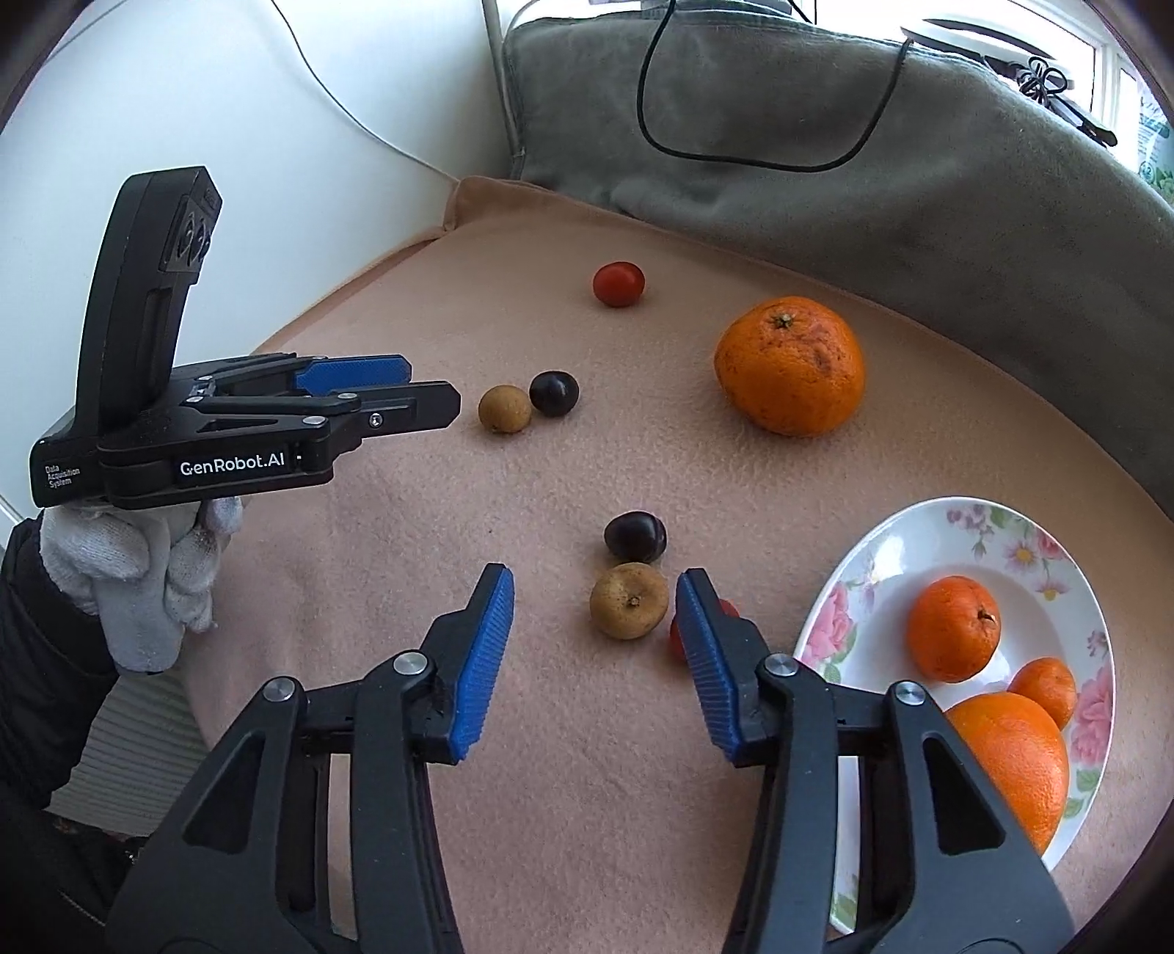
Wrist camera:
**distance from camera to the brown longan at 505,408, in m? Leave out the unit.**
0.219

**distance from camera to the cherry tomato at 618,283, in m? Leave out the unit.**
0.270

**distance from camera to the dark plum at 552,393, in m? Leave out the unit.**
0.224

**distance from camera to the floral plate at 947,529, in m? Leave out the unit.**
0.140

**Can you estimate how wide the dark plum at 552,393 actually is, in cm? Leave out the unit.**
2.6

